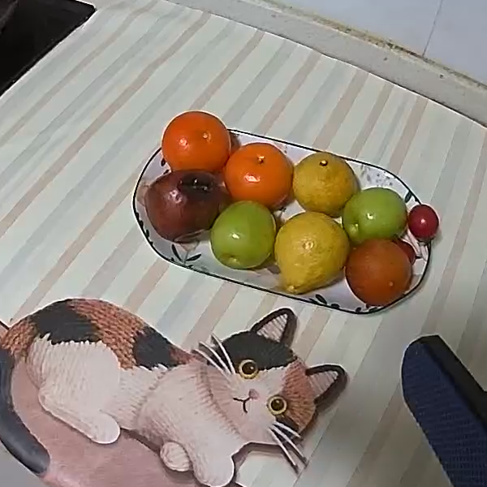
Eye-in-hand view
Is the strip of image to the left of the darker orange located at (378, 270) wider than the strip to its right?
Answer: yes
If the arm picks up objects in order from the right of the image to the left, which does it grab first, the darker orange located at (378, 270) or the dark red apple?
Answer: the darker orange
